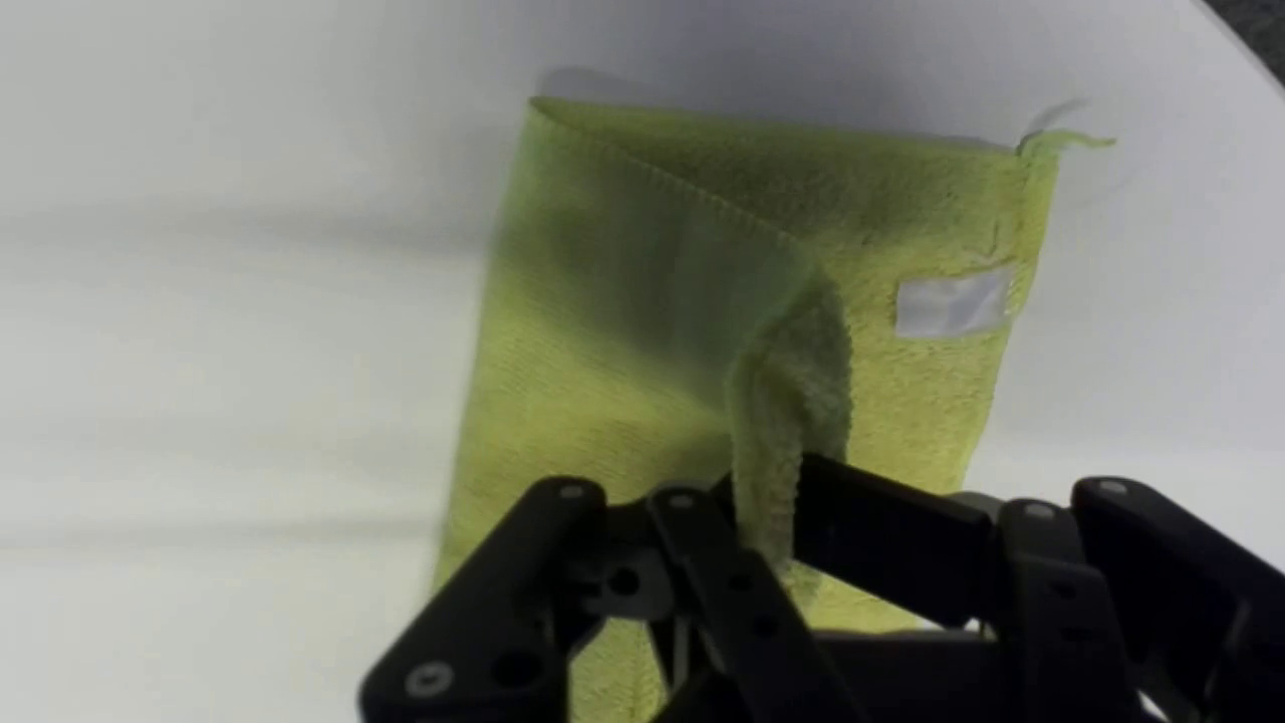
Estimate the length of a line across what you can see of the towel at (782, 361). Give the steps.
Real span ~ 15.5 cm
Endpoints: (481, 327), (992, 386)
Apparent span = sqrt((992 - 481)**2 + (386 - 327)**2) = 514 px
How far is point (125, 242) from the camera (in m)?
0.177
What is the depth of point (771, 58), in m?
0.186
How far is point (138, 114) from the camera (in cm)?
16.8
